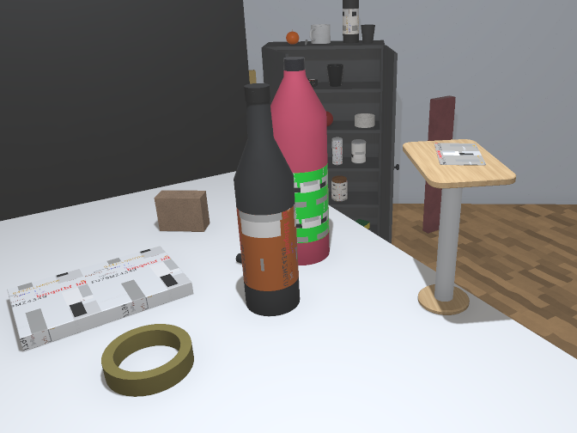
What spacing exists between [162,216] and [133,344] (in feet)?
1.128

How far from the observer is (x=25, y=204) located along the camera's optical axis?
1.156m

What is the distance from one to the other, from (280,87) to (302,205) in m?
0.175

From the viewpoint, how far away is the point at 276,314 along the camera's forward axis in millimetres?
729

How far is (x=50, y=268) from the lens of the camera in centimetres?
88.9

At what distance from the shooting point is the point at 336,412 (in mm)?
564

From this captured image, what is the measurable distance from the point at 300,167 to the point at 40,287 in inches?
16.06

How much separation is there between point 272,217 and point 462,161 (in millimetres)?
241

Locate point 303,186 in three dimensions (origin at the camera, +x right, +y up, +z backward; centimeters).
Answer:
(2.3, 4.5, -79.5)

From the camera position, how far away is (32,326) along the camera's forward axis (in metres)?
0.708

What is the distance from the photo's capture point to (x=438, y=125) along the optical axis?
2633 mm

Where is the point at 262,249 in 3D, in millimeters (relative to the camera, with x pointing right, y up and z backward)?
(-33, -42, -689)

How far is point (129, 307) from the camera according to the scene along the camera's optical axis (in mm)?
748

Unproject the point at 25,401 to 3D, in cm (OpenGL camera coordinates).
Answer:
(-28.8, -20.3, -61.4)

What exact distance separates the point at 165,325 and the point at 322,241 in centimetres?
28.0

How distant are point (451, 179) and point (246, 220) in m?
0.254

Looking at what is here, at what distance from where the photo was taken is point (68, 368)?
66.1cm

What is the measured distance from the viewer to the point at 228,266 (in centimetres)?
86.1
